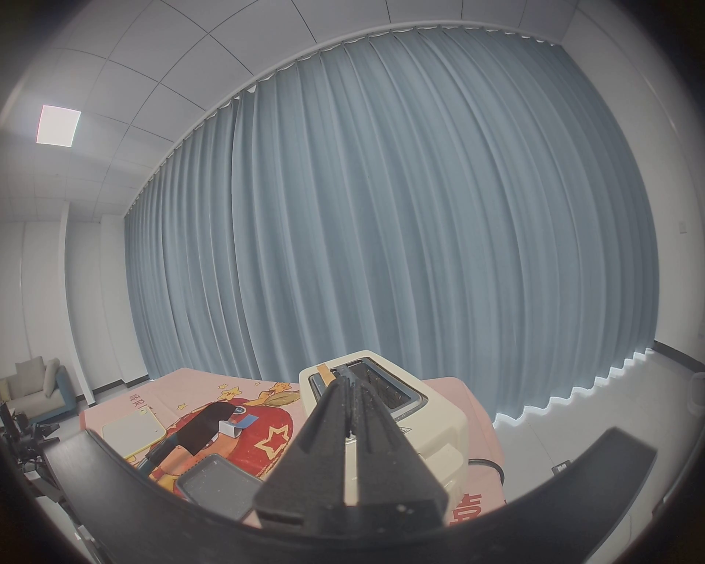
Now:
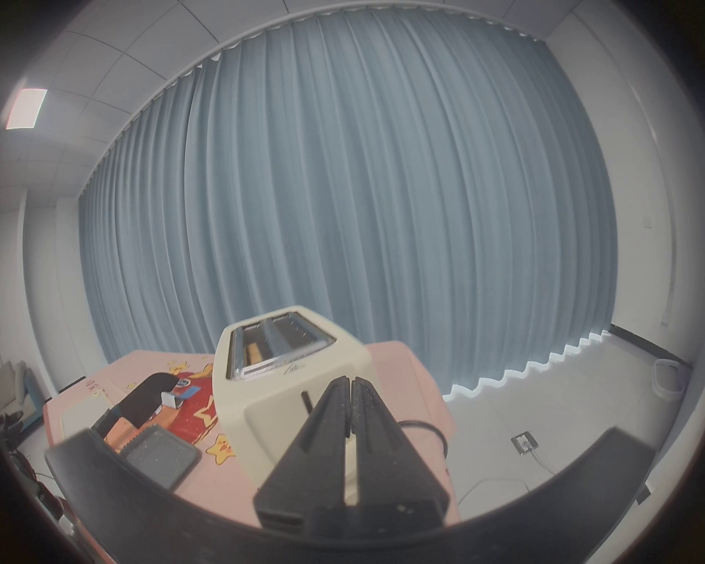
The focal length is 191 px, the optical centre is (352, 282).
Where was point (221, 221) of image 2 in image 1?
[269, 249]
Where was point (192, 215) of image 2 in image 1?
[241, 242]
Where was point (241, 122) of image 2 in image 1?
[284, 152]
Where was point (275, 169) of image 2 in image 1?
[321, 199]
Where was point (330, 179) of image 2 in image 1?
[375, 207]
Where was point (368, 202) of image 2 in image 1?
[414, 230]
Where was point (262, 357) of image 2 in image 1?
hidden
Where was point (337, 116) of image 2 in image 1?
[379, 145]
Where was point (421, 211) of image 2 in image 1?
[467, 237]
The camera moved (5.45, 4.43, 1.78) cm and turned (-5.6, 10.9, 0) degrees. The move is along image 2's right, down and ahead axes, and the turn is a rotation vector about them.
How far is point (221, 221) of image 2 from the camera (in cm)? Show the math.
In image 1: (269, 249)
Lens distortion: too large to triangulate
Estimated depth ≈ 92.7 cm
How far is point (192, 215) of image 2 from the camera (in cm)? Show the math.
In image 1: (241, 242)
Lens distortion: too large to triangulate
Estimated depth ≈ 89.8 cm
